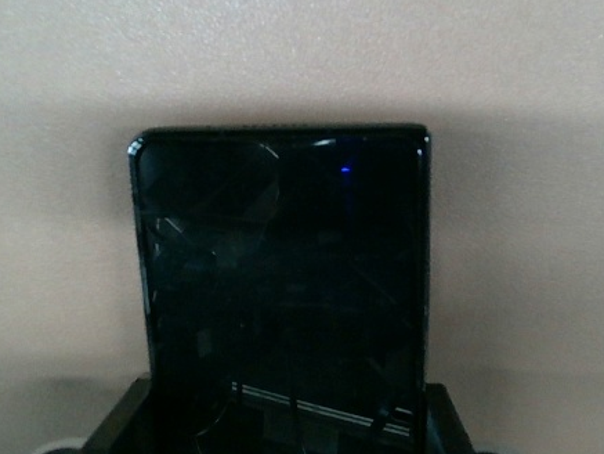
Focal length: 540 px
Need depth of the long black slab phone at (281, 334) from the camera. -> ~13.4 cm
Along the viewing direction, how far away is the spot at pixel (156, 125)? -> ~13.1 cm
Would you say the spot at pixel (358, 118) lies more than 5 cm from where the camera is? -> Yes
